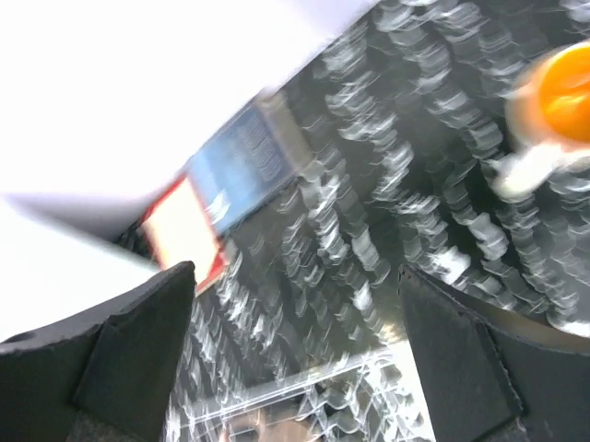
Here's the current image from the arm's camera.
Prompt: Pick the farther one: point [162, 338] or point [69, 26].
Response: point [69, 26]

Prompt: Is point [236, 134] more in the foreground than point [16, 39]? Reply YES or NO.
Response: NO

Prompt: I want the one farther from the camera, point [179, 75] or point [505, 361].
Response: point [179, 75]

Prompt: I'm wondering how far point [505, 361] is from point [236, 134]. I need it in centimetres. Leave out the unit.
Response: 56.1

